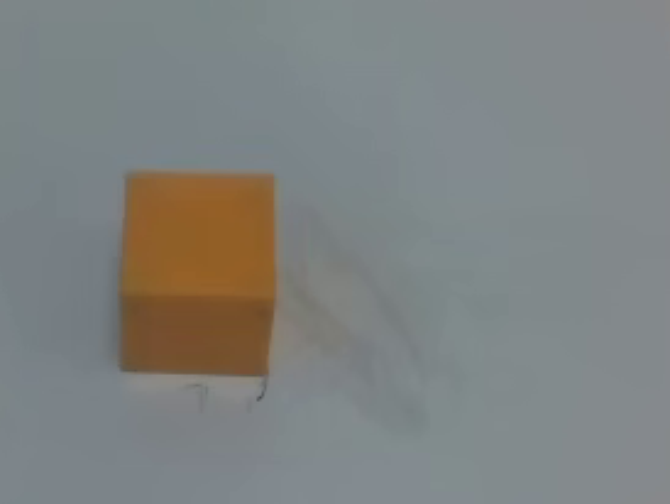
How far from the camera would you say the point at [133, 177] is?
0.371 m.

Can you tell how far the orange cube is from the camera?
0.359 m.

Could you check if the point at [539, 422] is closer to the camera than 0.9 m? Write 1 for yes and 0 for no.
1

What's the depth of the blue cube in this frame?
Not found.

